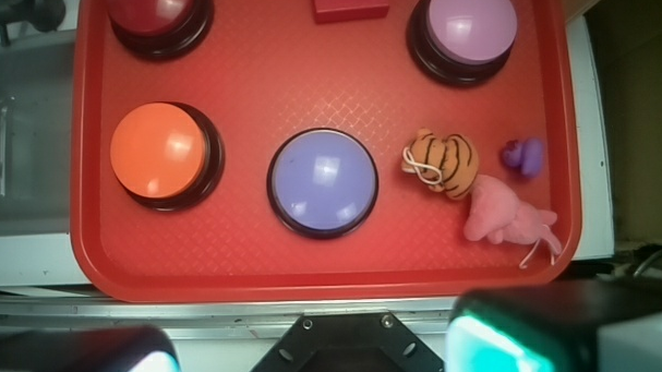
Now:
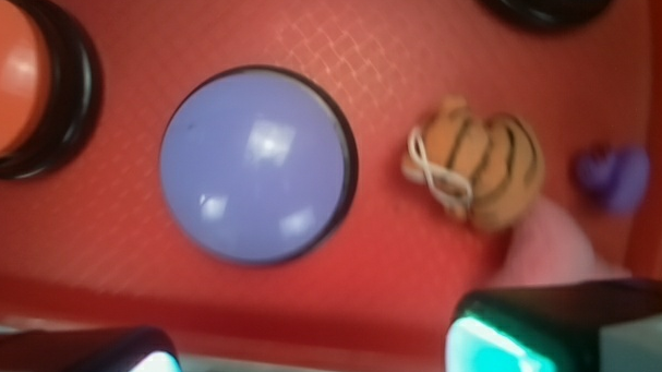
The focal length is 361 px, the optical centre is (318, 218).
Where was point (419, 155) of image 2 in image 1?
[410, 159]
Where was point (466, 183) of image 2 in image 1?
[437, 171]
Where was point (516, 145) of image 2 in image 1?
[459, 147]
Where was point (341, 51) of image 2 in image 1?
[357, 115]
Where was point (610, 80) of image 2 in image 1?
[513, 104]
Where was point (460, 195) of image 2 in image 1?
[436, 179]
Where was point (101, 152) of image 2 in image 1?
[226, 188]
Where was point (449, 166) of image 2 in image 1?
[427, 163]
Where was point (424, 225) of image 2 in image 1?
[421, 204]
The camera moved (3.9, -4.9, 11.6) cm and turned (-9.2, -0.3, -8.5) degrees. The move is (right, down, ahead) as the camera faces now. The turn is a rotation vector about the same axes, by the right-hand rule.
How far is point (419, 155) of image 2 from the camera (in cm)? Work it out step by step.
In image 1: (410, 159)
Lens distortion: small
With the camera's turn undone = (410, 159) rotated by (9.2, 0.3, 8.5) degrees = (428, 113)
Shift in y = 113 - 155 = -42 px
Pixels from centre = 113 - 218 = -105 px
Depth = (focal length * move down - pixels from centre * move ahead) / shift = (361 * (-4.9) - (-105) * 11.6) / (-42) = (-1768.9 - (-1218)) / (-42) = -550.9 / (-42) = 13.1 cm
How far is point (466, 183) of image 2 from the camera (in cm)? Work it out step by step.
In image 1: (437, 171)
Lens distortion: small
With the camera's turn undone = (437, 171) rotated by (9.2, 0.3, 8.5) degrees = (453, 130)
Shift in y = 130 - 183 = -53 px
Pixels from centre = 130 - 218 = -88 px
Depth = (focal length * move down - pixels from centre * move ahead) / shift = (361 * (-4.9) - (-88) * 11.6) / (-53) = (-1768.9 - (-1020.8)) / (-53) = -748.1 / (-53) = 14.1 cm
